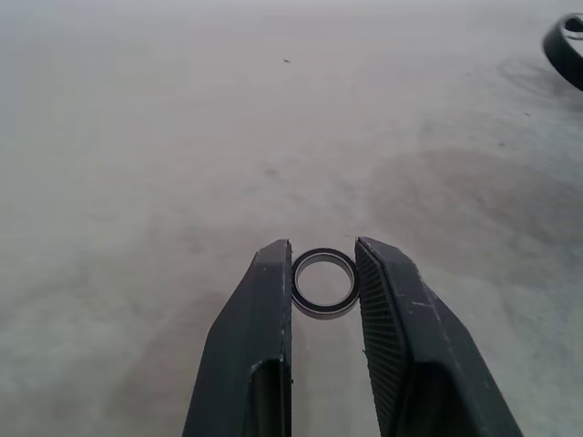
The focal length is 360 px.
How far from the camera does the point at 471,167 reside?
0.598 feet

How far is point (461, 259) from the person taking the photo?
13.9cm

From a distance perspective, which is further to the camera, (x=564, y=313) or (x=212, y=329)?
(x=564, y=313)

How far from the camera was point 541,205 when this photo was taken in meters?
0.163

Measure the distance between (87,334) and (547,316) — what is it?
153 millimetres

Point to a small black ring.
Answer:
(325, 314)

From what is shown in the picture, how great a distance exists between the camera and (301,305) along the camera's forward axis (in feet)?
0.345

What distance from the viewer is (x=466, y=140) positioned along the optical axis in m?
0.199

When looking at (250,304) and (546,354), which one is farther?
(546,354)

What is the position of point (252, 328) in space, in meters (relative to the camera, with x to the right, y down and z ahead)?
(-0.007, 0.019, 0.066)

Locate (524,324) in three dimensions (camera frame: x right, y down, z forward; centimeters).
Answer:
(7.9, 3.4, 12.0)

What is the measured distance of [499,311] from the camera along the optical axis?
4.84 inches

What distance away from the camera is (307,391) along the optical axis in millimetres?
85

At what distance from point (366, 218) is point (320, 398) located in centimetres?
8.6

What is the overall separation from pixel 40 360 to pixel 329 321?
8.6 centimetres

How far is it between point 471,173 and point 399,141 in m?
0.041

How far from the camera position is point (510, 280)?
0.133 meters

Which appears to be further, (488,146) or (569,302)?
(488,146)
